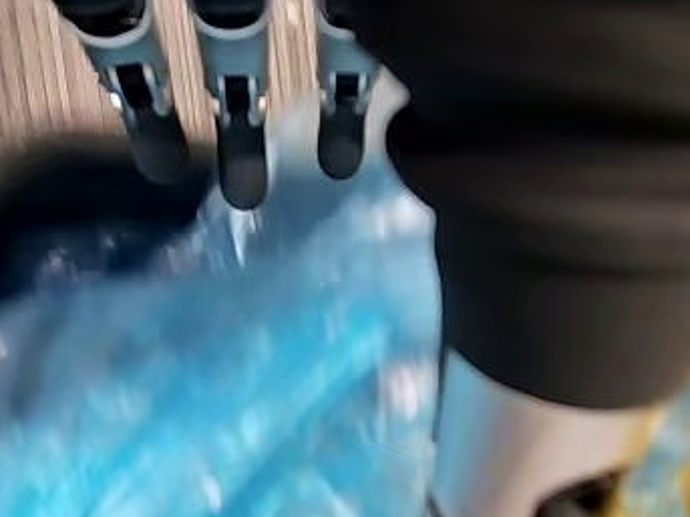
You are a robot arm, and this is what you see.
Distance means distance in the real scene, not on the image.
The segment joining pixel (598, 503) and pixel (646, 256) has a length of 1 in.
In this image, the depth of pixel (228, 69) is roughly 5 in.
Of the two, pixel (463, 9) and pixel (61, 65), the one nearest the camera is pixel (463, 9).
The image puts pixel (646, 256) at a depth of 2 in.
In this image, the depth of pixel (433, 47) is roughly 2 in.
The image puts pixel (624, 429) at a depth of 2 in.
